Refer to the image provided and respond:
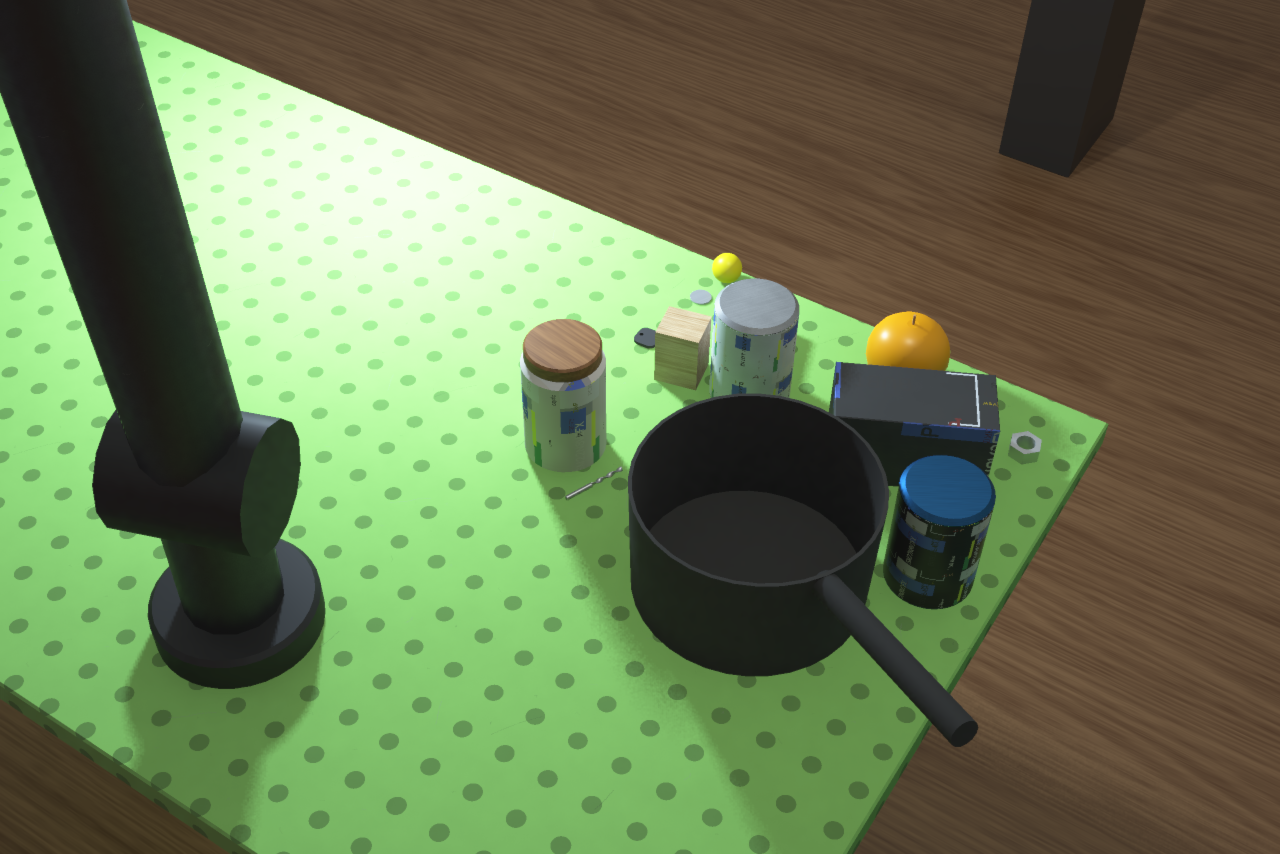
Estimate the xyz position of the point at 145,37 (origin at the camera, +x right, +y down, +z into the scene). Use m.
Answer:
(-0.588, -0.463, 1.821)

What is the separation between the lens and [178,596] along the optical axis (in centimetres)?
119.1

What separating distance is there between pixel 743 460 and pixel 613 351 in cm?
21.5

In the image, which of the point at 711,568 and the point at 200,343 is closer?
the point at 200,343

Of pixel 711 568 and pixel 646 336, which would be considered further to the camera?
pixel 646 336

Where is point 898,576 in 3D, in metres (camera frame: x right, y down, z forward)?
(0.207, 0.120, 1.226)

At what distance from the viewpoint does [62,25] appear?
2.562 feet

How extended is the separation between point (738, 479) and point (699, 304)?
0.25 meters

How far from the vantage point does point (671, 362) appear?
4.583 ft

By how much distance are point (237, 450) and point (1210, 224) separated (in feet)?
6.83

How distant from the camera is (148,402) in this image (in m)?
0.98

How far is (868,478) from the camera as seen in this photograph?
3.986 feet

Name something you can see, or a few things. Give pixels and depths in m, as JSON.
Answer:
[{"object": "jar", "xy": [564, 395], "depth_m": 1.262}, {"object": "block", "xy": [682, 348], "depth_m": 1.380}]

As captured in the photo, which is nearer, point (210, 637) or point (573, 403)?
point (210, 637)

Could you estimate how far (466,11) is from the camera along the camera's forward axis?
311.8 centimetres

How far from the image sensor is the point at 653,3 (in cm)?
314.9

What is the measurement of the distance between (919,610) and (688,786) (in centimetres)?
25.0

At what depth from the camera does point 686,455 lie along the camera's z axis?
1.27 m
